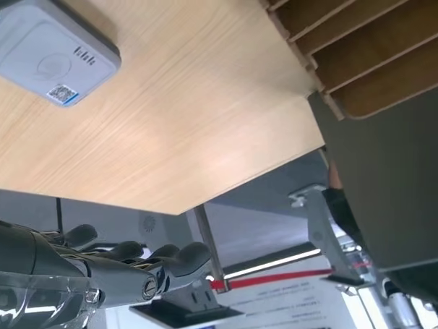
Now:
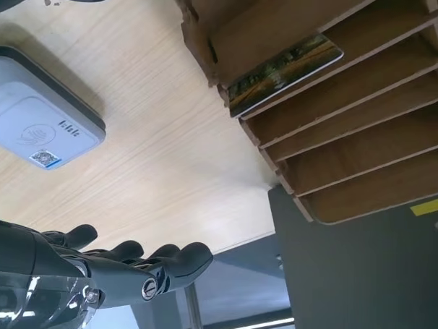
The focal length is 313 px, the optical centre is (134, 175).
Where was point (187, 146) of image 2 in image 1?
[203, 69]
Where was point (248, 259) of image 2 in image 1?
[258, 200]
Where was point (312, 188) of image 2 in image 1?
[345, 80]
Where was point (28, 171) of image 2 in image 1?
[45, 113]
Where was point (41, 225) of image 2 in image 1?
[59, 177]
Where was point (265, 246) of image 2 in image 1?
[276, 183]
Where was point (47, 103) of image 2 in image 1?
[60, 28]
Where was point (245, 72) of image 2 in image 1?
out of view
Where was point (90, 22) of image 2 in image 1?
out of view
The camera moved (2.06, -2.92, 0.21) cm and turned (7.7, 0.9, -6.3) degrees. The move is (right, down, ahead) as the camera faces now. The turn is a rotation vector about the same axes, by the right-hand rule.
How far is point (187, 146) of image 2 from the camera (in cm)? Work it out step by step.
In image 1: (203, 69)
Lens distortion: small
Corrected for the turn = (203, 69) rotated by (-7.7, -0.9, 6.3) degrees = (204, 122)
Disparity in y = 122 - 146 = -24 px
Pixels from centre = 122 - 175 = -53 px
Depth = (focal length * move down - pixels from centre * move ahead) / disparity = (313 * (-2.92) - (-53) * 0.21) / (-24) = (-913.96 - (-11.13)) / (-24) = -902.83 / (-24) = 37.6 cm
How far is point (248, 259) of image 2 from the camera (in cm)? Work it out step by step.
In image 1: (258, 200)
Lens distortion: small
Corrected for the turn = (258, 200) rotated by (-7.7, -0.9, 6.3) degrees = (249, 256)
Disparity in y = 256 - 259 = -3 px, too small to triangulate
Depth by eye ≈ 336.6 cm
